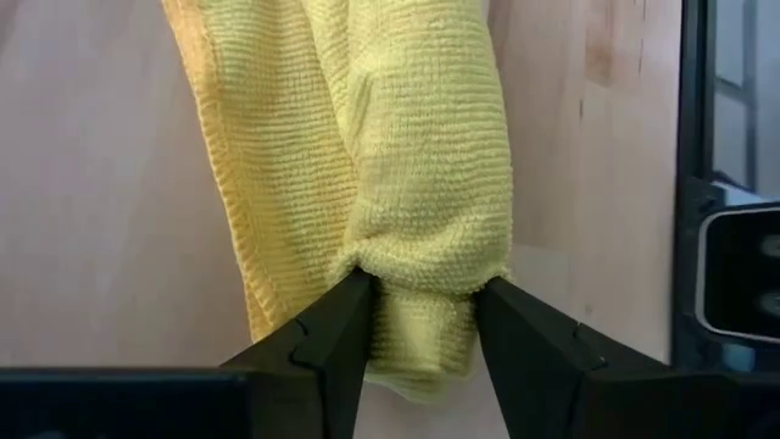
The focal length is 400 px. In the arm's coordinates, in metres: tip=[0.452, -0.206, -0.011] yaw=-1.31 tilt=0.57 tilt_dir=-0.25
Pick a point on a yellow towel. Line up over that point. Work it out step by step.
Yellow towel: at (414, 183)
Going straight down, the gripper lands at: (429, 291)
Offset right in the picture ≈ -0.011 m
Offset up in the picture ≈ 0.026 m
Picture right, in the arm's axes = (cos(yaw), sin(yaw)) = (cos(-1.31), sin(-1.31)) = (0.258, -0.966)
Picture up, in the arm's axes = (-sin(yaw), cos(yaw)) = (0.966, 0.258)
Move = offset right × picture right + offset up × picture up = -0.011 × (0.258, -0.966) + 0.026 × (0.966, 0.258) = (0.022, 0.017) m
Target = tip + move = (0.452, -0.206) + (0.022, 0.017) = (0.474, -0.189) m
Length of the move = √(0.022² + 0.017²) = 0.028 m
Lined up before moving (within 0.02 m)? 0.028 ≥ 0.02, so no
